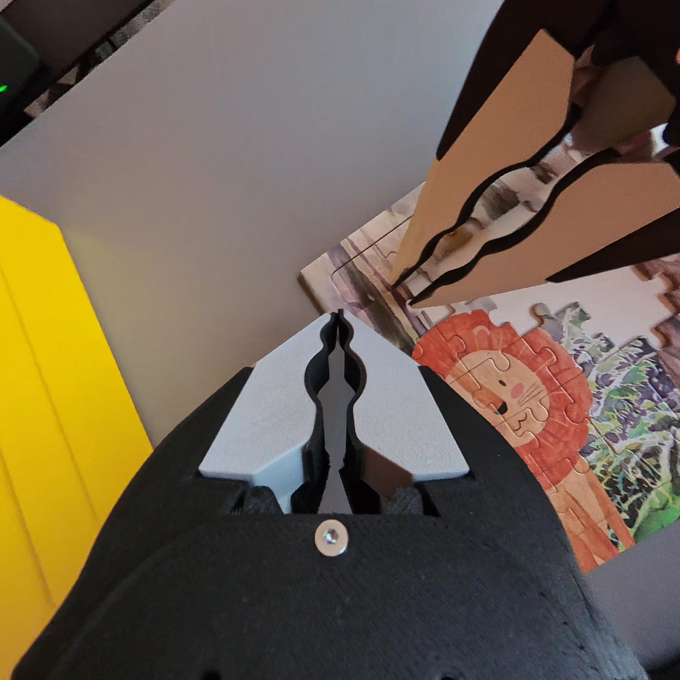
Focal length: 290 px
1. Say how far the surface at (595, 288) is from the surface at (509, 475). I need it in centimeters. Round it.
15 cm
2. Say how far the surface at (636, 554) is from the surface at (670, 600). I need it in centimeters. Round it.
2 cm
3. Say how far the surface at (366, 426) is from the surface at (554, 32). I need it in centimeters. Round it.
12 cm
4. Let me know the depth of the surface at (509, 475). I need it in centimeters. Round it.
6 cm
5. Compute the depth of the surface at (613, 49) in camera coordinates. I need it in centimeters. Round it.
8 cm
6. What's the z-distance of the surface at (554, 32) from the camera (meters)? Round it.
0.08 m
